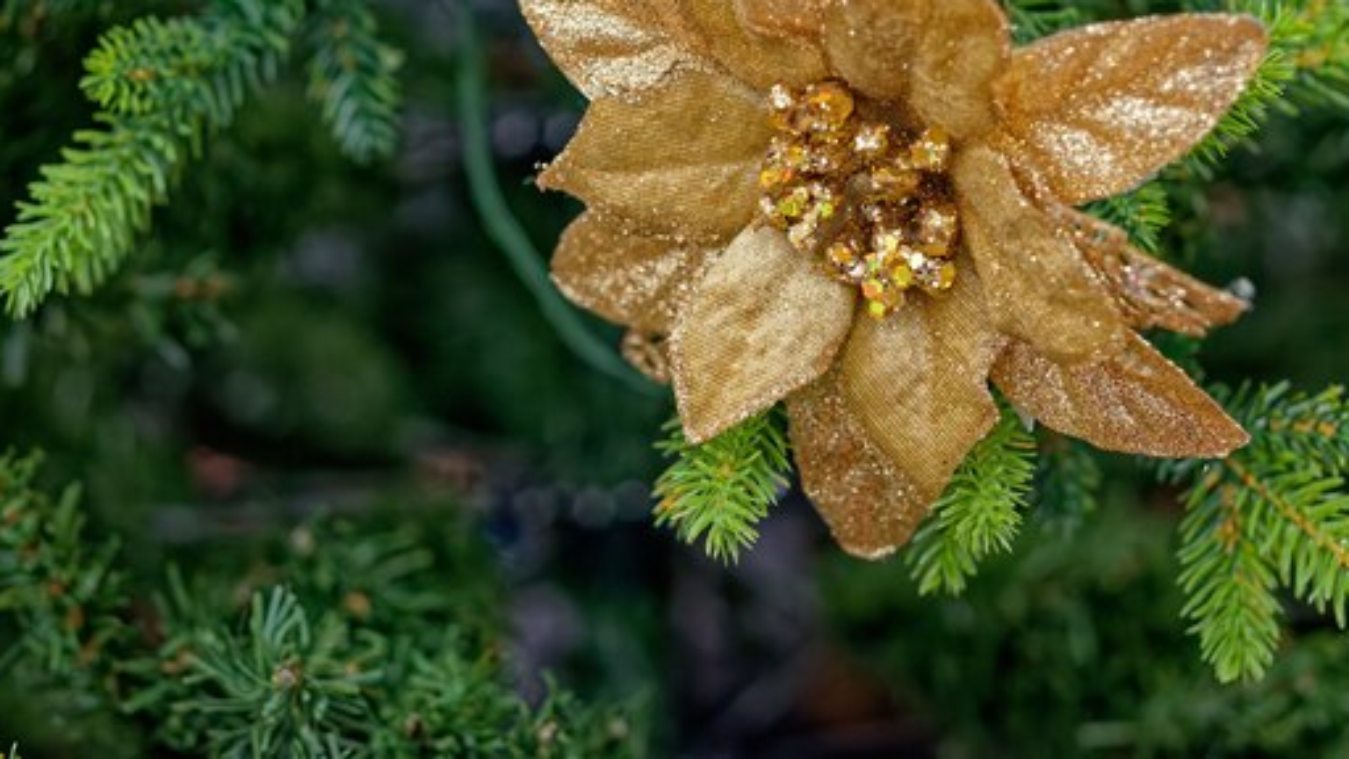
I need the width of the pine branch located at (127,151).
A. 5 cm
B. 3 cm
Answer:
B
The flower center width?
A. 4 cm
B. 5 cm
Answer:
A
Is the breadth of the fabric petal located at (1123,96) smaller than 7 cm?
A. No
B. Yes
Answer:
B
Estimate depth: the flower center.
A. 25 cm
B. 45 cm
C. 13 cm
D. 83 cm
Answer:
B
